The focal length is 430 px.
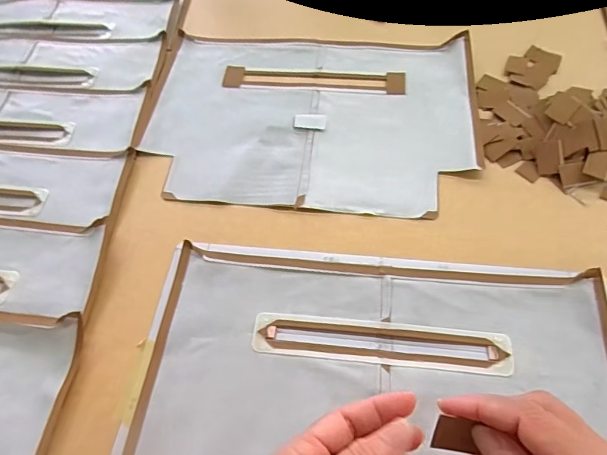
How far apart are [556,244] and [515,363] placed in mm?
117

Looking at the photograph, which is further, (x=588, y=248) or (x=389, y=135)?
(x=389, y=135)

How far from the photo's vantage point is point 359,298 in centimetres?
35.8

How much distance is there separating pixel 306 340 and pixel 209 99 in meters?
0.288

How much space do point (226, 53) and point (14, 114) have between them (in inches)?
9.64

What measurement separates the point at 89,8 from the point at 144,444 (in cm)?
53.5

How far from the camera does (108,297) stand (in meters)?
0.370

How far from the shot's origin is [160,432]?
31.4cm

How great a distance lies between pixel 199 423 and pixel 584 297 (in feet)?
1.026

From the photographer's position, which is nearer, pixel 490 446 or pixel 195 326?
pixel 490 446

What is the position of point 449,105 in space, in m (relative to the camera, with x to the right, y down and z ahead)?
(0.154, -0.128, 0.455)

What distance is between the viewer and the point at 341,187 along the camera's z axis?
41.6 centimetres

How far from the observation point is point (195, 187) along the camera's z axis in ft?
1.397

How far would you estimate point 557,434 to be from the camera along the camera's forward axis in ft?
0.677

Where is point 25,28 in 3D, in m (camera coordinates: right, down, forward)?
(-0.355, -0.255, 0.552)

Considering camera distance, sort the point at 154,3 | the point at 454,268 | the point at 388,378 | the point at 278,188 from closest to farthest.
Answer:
1. the point at 388,378
2. the point at 454,268
3. the point at 278,188
4. the point at 154,3

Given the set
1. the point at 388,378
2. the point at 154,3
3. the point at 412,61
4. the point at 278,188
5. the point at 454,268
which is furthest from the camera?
the point at 154,3

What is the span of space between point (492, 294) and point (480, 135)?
0.167 metres

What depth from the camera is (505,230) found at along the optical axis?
1.261 ft

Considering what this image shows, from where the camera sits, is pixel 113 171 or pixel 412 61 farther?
pixel 412 61

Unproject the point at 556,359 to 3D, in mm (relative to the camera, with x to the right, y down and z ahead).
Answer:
(192, 100, 328)

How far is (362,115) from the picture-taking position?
456 millimetres

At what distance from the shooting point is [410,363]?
333 millimetres
